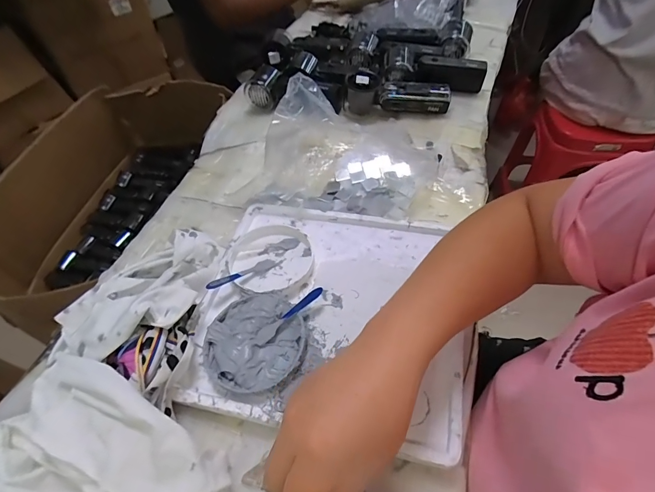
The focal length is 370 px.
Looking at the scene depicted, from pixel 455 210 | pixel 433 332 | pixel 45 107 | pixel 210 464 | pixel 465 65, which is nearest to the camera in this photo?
pixel 433 332

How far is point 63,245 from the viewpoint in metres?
0.90

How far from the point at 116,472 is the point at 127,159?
3.162ft

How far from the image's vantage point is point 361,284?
0.40m

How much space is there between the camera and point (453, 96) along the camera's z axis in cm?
58.7

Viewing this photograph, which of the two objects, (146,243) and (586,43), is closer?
(146,243)

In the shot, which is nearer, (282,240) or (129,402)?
(129,402)

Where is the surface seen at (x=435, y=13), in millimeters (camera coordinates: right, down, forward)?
(190, -409, 643)

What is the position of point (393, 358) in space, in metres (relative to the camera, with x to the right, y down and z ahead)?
(0.043, 0.073, 0.238)

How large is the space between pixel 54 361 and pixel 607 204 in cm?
47.7

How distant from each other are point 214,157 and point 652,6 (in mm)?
929

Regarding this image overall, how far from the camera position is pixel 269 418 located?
0.32 meters

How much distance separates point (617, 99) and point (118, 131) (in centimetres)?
128.8

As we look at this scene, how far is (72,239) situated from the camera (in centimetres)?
91.9

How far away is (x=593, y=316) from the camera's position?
0.26m

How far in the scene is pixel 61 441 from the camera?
29.7 cm

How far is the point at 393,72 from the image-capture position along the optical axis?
589 mm

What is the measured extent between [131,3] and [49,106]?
0.48 metres

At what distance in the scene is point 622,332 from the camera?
0.662 feet

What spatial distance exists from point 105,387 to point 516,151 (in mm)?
1422

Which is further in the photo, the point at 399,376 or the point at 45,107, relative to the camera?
the point at 45,107

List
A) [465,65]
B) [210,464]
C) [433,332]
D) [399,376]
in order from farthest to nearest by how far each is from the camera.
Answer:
[465,65], [210,464], [433,332], [399,376]

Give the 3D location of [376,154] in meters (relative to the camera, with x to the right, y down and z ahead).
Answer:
(0.070, -0.132, 0.530)
